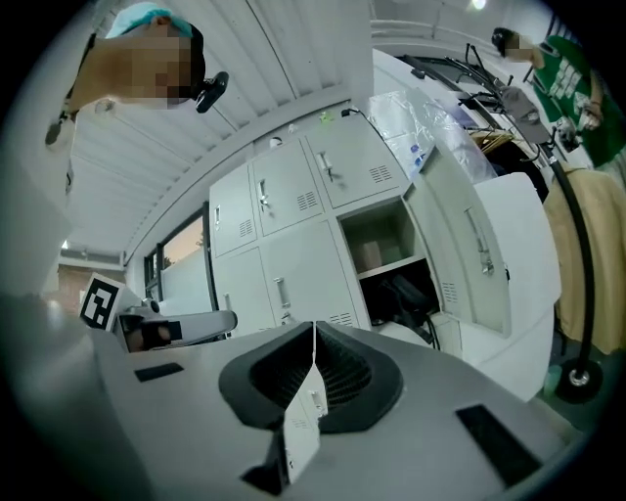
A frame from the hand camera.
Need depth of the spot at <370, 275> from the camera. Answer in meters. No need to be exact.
0.49 m
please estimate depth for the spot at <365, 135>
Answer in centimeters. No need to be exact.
51 cm
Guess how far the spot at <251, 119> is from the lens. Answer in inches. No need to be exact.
48 in
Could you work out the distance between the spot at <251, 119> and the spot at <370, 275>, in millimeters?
1871 mm
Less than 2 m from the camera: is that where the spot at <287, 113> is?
yes
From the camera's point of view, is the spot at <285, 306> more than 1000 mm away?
no
